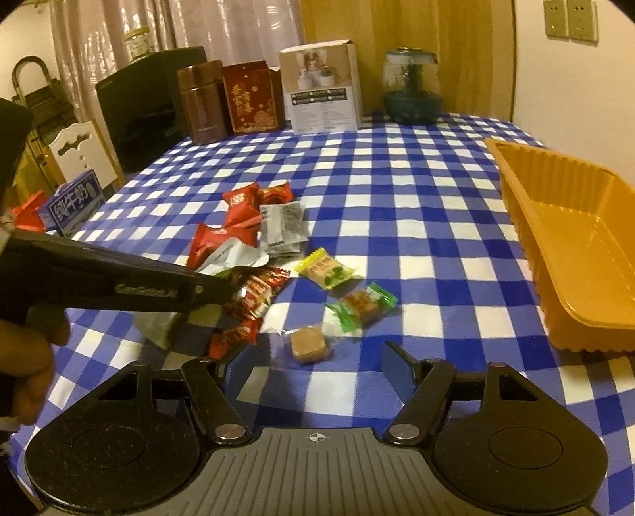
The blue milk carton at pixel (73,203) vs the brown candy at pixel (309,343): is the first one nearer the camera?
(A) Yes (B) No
B
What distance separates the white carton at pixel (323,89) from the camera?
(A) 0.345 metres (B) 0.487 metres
B
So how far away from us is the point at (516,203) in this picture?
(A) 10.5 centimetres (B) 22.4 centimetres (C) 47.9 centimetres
B
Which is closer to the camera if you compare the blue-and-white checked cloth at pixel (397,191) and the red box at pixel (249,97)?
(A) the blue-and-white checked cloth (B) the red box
A
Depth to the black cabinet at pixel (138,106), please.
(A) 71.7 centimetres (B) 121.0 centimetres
A
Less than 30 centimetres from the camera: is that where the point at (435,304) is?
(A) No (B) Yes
B
